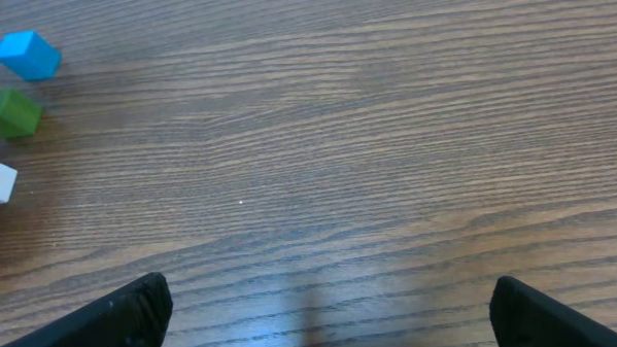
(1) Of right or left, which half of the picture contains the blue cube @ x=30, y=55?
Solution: Left.
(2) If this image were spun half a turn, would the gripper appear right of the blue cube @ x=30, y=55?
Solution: No.
